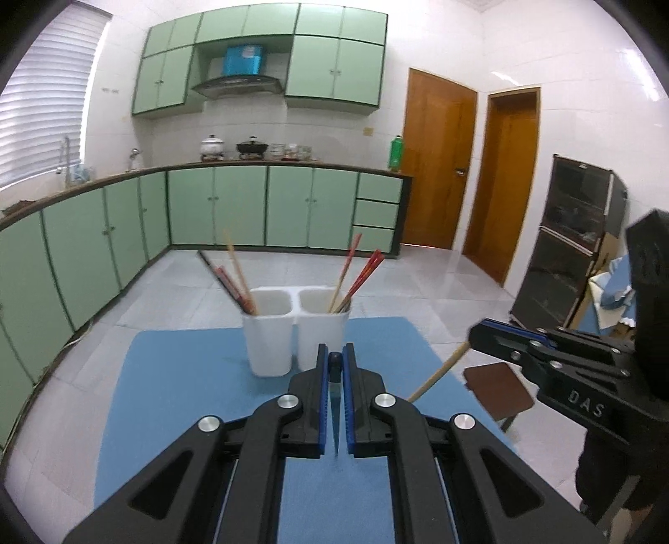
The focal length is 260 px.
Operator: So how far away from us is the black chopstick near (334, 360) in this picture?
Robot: Around 11.6 centimetres
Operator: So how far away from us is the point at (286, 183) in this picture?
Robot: Around 189.4 centimetres
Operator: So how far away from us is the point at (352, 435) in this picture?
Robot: Around 6.7 centimetres
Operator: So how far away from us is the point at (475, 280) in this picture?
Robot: Around 211.1 centimetres
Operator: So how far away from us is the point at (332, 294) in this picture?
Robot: Around 38.7 centimetres
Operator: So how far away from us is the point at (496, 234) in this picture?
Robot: Around 226.8 centimetres
